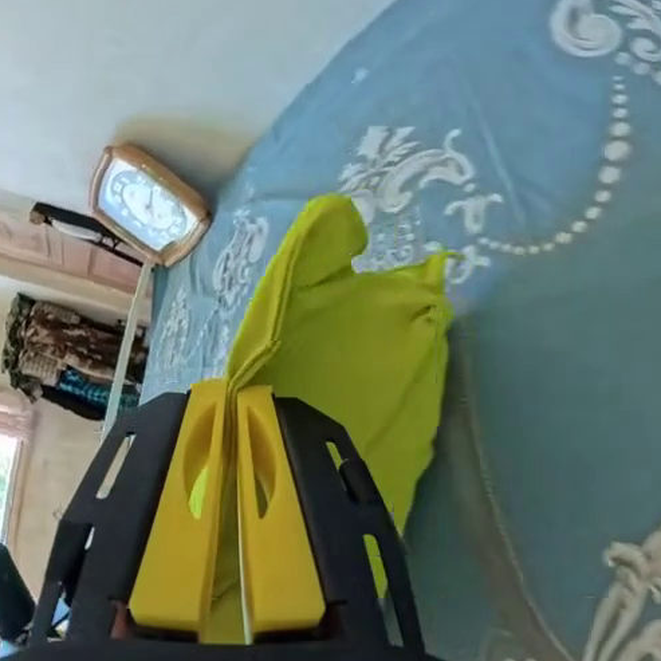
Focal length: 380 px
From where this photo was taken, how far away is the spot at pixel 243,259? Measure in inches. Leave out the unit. 25.8
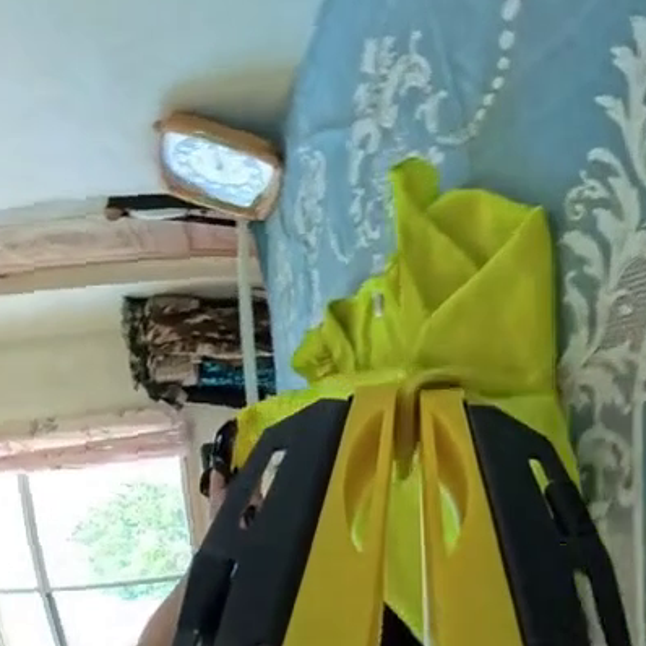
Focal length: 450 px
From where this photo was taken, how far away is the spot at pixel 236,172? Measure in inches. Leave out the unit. 45.7
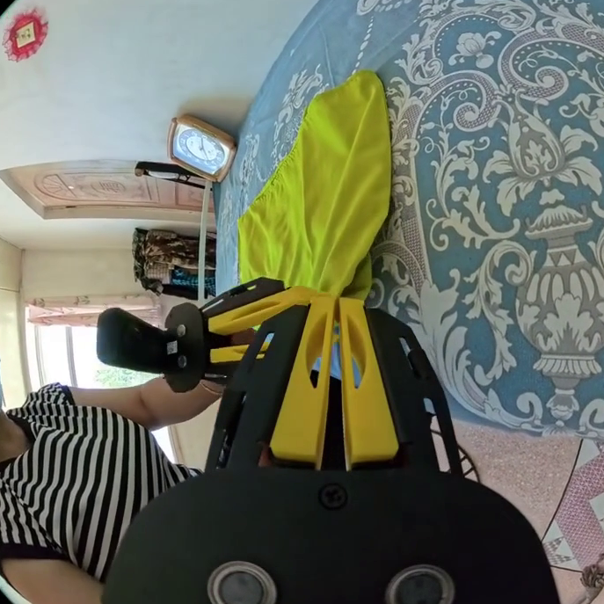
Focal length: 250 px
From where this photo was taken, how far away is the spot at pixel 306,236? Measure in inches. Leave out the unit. 12.3
